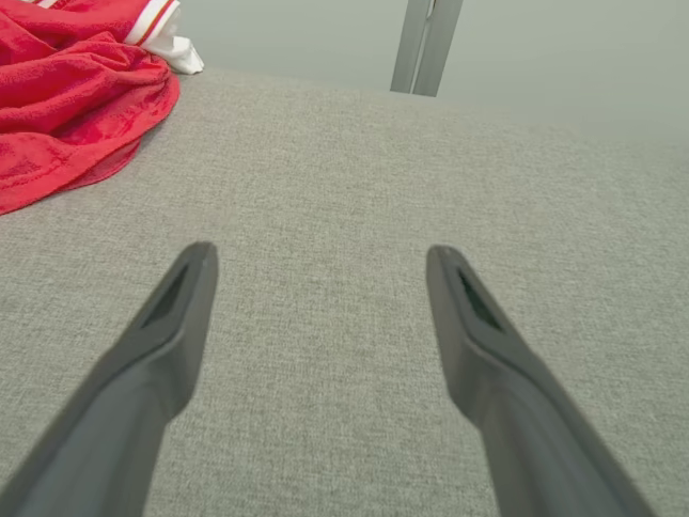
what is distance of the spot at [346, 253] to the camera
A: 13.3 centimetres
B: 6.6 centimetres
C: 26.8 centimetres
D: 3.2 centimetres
C
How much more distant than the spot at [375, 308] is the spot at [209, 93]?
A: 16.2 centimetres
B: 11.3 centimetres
A
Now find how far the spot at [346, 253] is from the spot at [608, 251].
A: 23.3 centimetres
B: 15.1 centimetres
B
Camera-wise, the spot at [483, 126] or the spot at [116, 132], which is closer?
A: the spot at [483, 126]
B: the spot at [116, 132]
B
